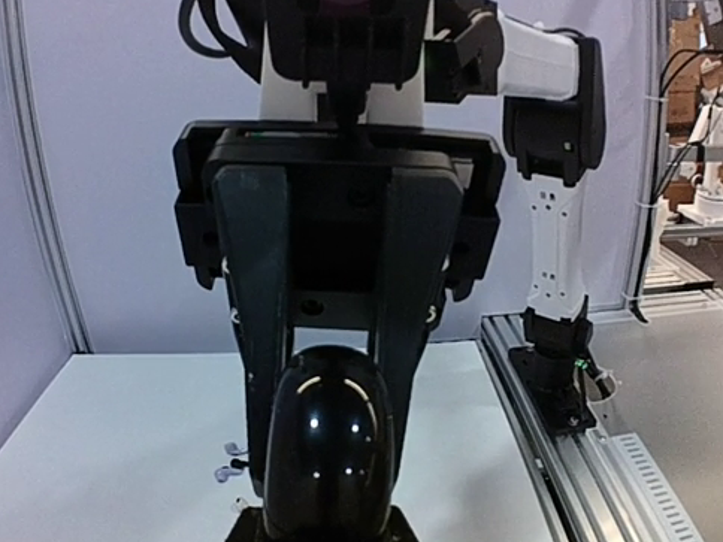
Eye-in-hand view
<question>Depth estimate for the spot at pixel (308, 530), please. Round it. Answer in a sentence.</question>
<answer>The scene depth at the spot at pixel (308, 530) is 7 centimeters.</answer>
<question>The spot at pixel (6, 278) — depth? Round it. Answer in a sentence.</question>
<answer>By my estimate, the spot at pixel (6, 278) is 64 centimeters from the camera.</answer>
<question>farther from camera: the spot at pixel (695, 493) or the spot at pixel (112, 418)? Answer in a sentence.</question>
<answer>Comparing the spot at pixel (695, 493) with the spot at pixel (112, 418), the object at greater depth is the spot at pixel (112, 418).</answer>
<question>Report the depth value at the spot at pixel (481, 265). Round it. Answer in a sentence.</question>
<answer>The camera is separated from the spot at pixel (481, 265) by 17 centimeters.</answer>
